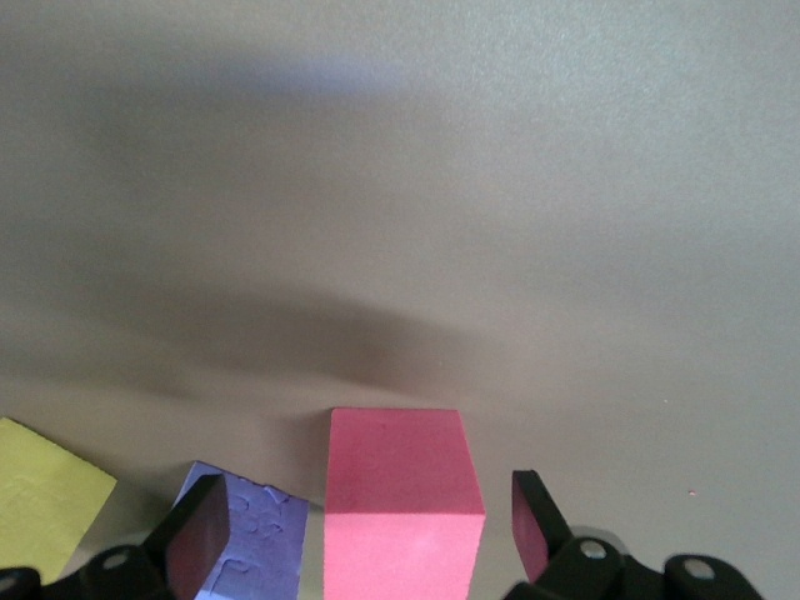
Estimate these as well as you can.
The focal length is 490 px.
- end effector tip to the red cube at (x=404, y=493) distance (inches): 0.9
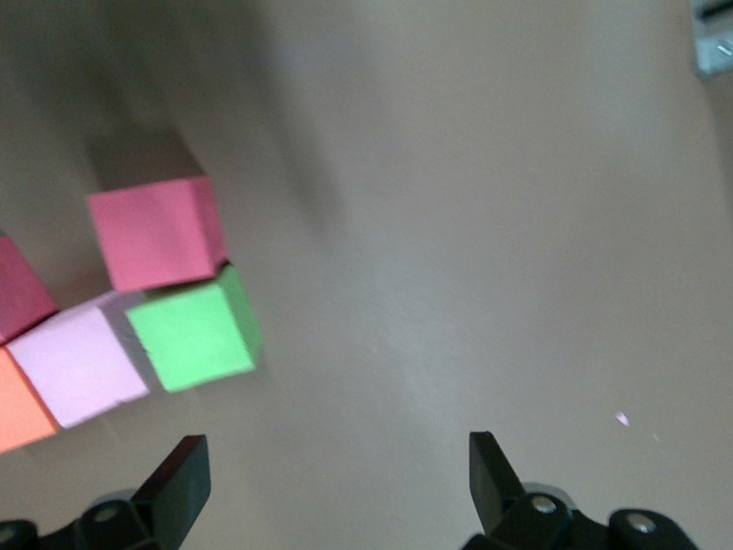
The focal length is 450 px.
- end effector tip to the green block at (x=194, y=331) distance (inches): 6.2
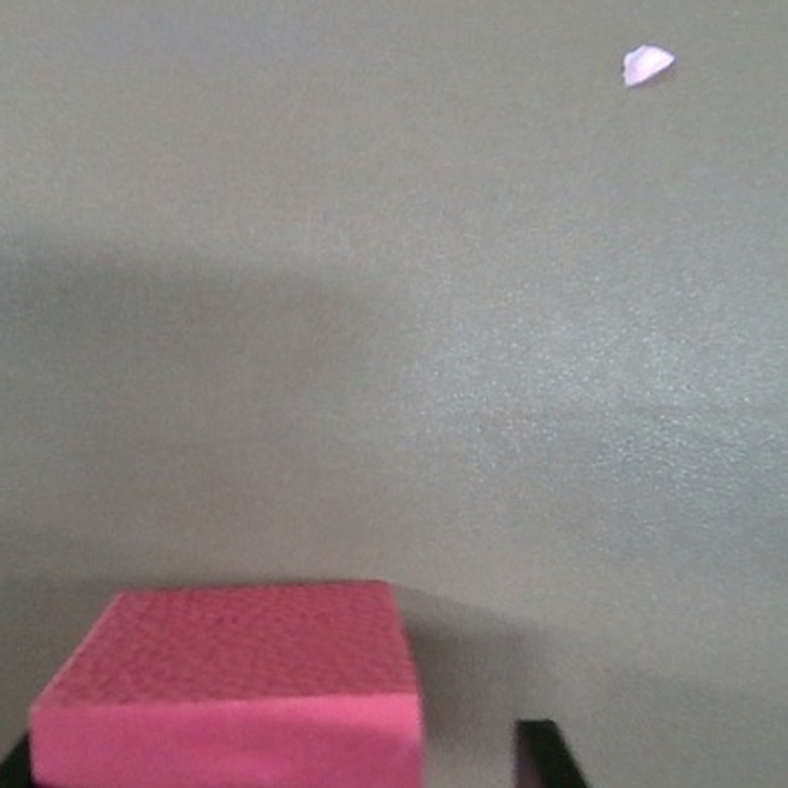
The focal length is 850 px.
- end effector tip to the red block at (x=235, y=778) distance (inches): 1.6
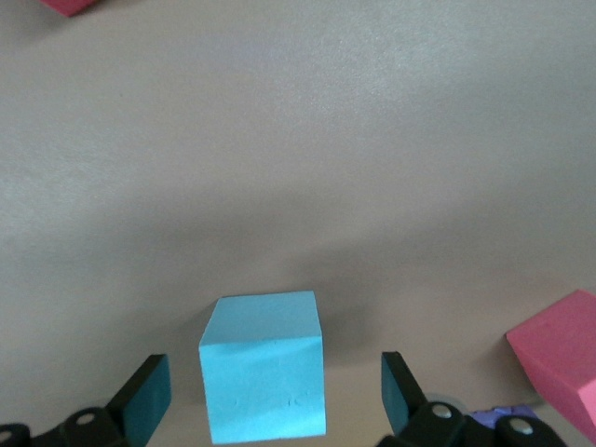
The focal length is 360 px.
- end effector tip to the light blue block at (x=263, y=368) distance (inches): 0.8
